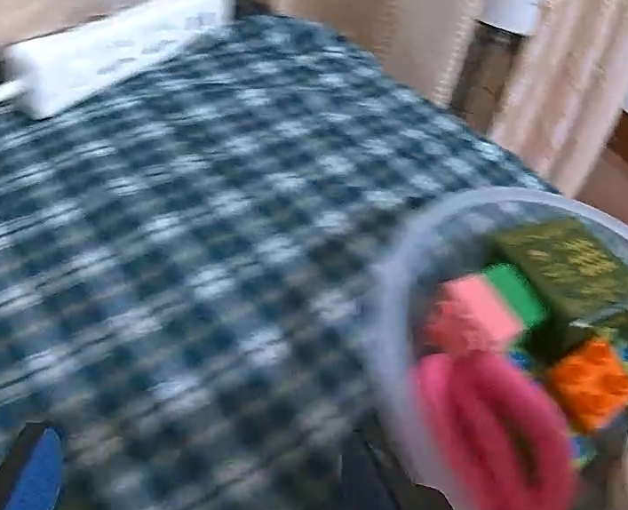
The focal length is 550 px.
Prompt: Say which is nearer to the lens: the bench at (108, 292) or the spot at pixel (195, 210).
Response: bench at (108, 292)

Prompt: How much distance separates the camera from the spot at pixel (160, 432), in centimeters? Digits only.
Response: 18.1

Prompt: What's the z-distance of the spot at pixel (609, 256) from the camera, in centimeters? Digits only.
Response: 24.8

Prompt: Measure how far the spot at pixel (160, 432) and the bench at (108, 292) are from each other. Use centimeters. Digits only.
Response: 6.9

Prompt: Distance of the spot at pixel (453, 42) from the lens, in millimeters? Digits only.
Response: 508

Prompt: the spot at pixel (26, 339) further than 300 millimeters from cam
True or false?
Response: False.

